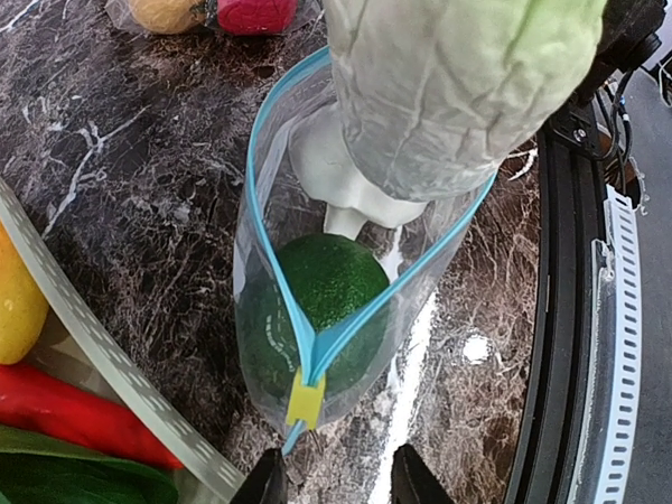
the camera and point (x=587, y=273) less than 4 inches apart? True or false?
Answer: false
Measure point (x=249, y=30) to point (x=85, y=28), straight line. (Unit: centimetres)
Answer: 17.1
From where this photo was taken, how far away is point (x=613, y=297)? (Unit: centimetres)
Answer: 25.9
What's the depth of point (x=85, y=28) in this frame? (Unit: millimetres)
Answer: 268
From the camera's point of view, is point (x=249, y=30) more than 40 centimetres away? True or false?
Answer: false
